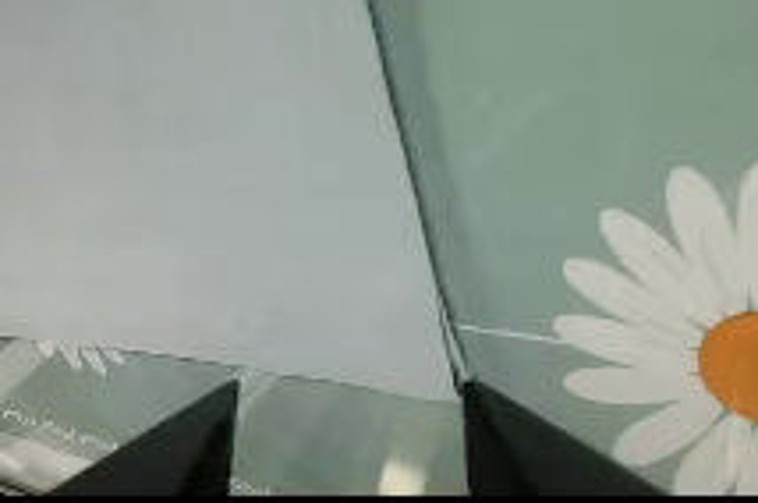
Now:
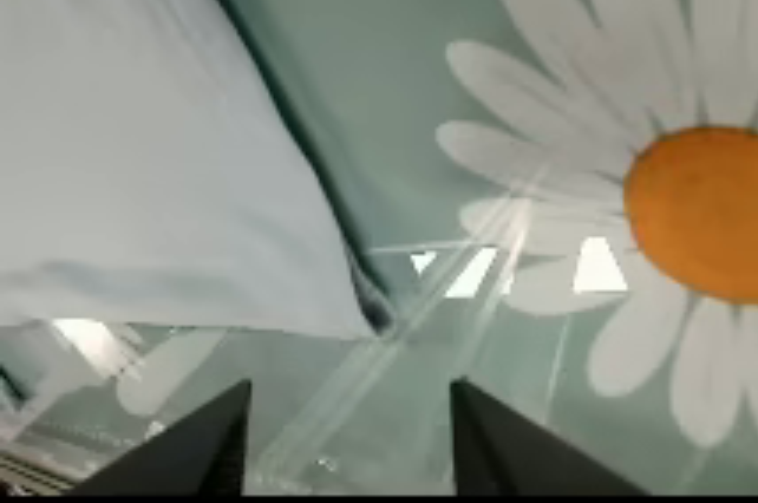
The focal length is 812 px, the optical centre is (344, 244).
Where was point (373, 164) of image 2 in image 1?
[495, 268]
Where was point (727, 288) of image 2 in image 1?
[754, 412]
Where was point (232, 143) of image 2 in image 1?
[359, 218]
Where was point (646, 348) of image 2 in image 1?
[672, 439]
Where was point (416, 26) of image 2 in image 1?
[585, 190]
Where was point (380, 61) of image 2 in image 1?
[540, 203]
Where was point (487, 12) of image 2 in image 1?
[649, 199]
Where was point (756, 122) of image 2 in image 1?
out of view
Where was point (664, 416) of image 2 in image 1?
[664, 485]
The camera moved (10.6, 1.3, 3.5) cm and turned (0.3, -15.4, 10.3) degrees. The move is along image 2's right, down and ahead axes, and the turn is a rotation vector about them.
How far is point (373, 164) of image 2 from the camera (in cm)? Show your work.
Same point in image 1: (495, 268)
Lens distortion: small
Without the rotation = (495, 268) rotated by (-0.3, 15.4, -10.3) degrees = (740, 224)
Shift in x = 740 - 373 = 367 px
Pixels from centre = 740 - 344 = 396 px
Depth = (focal length × move right - pixels from centre × move ahead) / shift = (812 × 10.6 - 396 × 3.5) / 367 = (8607.2 - 1386) / 367 = 7221.2 / 367 = 19.7 cm
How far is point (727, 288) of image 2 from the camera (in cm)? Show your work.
Same point in image 1: (754, 412)
Lens distortion: small
Without the rotation = (754, 412) rotated by (-0.3, 15.4, -10.3) degrees = (1111, 338)
Shift in x = 1111 - 727 = 384 px
Pixels from centre = 1111 - 344 = 767 px
Depth = (focal length × move right - pixels from centre × move ahead) / shift = (812 × 10.6 - 767 × 3.5) / 384 = (8607.2 - 2684.5) / 384 = 5922.7 / 384 = 15.4 cm
